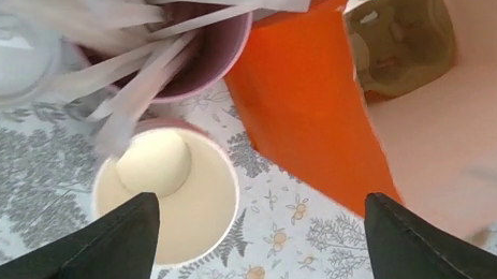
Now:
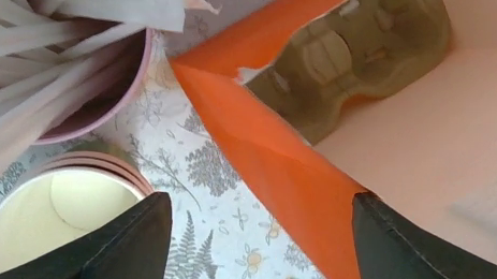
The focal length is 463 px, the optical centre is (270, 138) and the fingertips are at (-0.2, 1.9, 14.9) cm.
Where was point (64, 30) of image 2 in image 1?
[158, 13]
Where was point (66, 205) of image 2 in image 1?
[131, 172]
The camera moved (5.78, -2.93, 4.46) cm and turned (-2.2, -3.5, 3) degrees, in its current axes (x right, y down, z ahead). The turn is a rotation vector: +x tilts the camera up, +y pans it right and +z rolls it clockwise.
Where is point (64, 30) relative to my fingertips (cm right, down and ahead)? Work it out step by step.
Same point in image 1: (158, 13)
Lens distortion: small
Without the rotation = (158, 13) rotated by (2.2, 3.5, -3) degrees = (180, 1)
Parallax in x = 180 - 64 = 116 px
Pixels from centre = 180 - 270 = -90 px
Depth = (focal length × move right - pixels from centre × move ahead) / parallax = (463 × 5.78 - (-90) × 4.46) / 116 = (2676.14 - (-401.4)) / 116 = 3077.54 / 116 = 26.5 cm
Right of the camera = (x - centre x) × depth / focal length = (64 - 270) × 26.5 / 463 = -11.8 cm
Down from the camera = (y - centre y) × depth / focal length = (30 - 138) × 26.5 / 463 = -6.2 cm
Offset = (right, down, depth) - fingertips = (-11.8, -6.2, 26.5) - (-0.2, 1.9, 14.9) = (-11.6, -8.1, 11.6) cm
Would closing now pinch that exact spot? no
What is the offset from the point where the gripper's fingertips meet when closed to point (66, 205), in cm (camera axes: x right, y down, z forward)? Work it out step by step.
Same point in image 1: (131, 172)
Lens distortion: small
Without the rotation = (131, 172) rotated by (2.2, 3.5, -3) degrees = (163, 160)
Parallax in x = 163 - 66 = 97 px
Pixels from centre = 163 - 270 = -107 px
Depth = (focal length × move right - pixels from centre × move ahead) / parallax = (463 × 5.78 - (-107) × 4.46) / 97 = (2676.14 - (-477.22)) / 97 = 3153.36 / 97 = 32.5 cm
Right of the camera ≈ -14.5 cm
Down from the camera ≈ 4.8 cm
Offset = (right, down, depth) - fingertips = (-14.5, 4.8, 32.5) - (-0.2, 1.9, 14.9) = (-14.3, 2.9, 17.6) cm
Would closing now pinch that exact spot? no
